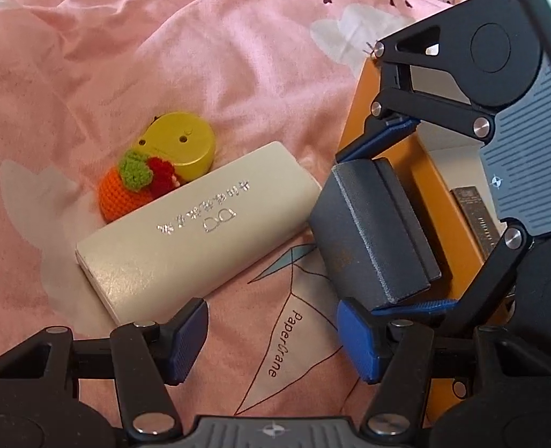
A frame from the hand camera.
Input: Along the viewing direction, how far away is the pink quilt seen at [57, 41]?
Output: 27.4 centimeters.
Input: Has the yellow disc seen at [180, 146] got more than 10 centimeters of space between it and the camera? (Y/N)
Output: Y.
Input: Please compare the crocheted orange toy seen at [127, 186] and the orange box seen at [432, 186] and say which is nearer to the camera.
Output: Going with the orange box.
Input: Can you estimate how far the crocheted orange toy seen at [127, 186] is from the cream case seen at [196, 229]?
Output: 5.1 centimeters
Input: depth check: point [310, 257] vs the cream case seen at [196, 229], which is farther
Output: Point [310, 257], it's more distant.
